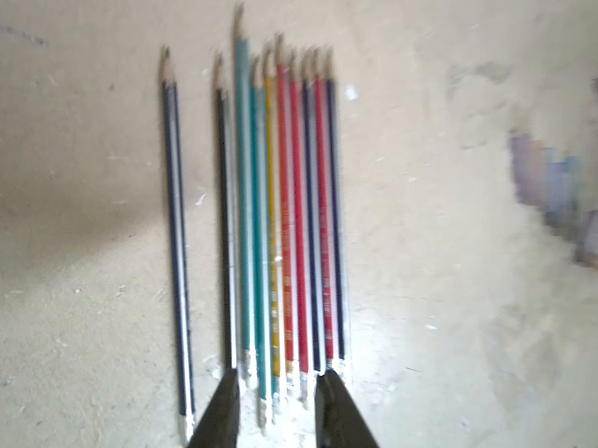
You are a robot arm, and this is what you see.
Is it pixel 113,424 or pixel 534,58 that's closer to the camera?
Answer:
Pixel 113,424.
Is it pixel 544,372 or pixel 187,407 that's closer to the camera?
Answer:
Pixel 187,407.
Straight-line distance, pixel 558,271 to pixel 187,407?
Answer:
About 29.2 centimeters.
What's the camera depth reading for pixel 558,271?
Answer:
About 27.8 centimeters.
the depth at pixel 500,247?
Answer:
About 25.1 centimeters.
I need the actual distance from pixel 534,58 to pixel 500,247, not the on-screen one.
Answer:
About 14.5 centimeters.
